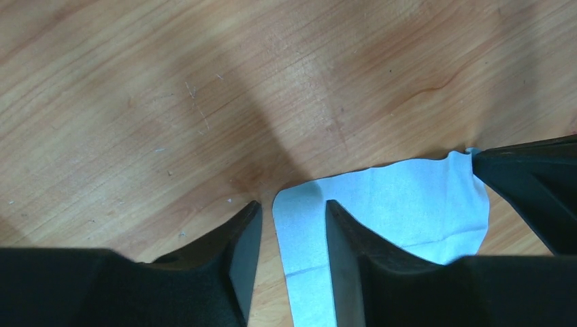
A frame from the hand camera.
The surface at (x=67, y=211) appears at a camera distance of 13.1 cm.
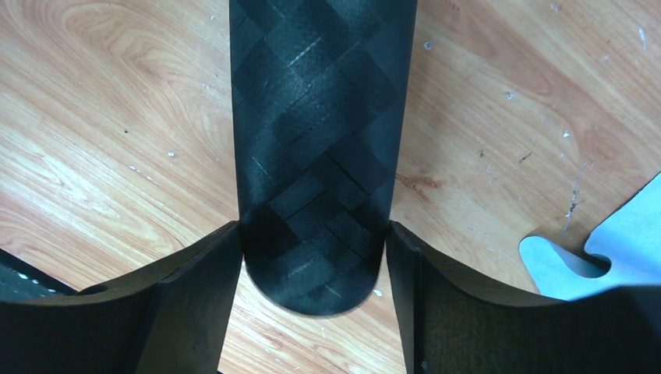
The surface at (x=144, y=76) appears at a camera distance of 15.4 cm.
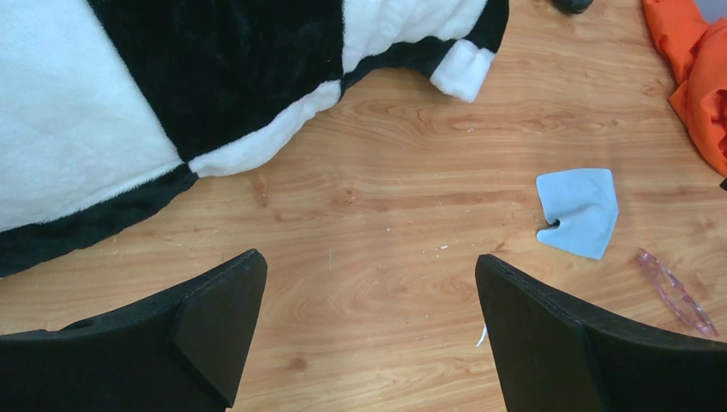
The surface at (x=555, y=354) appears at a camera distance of 8.3 cm.
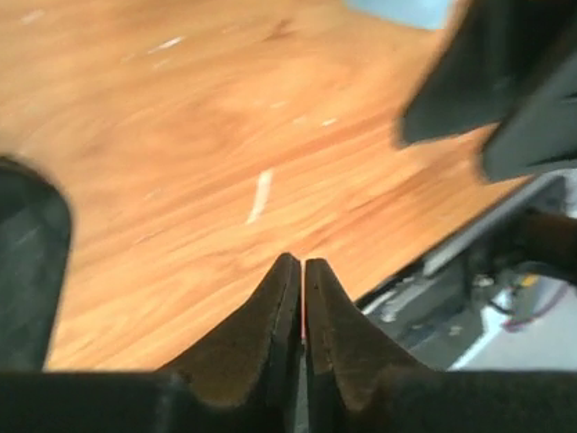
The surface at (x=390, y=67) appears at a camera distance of 42.6 cm.
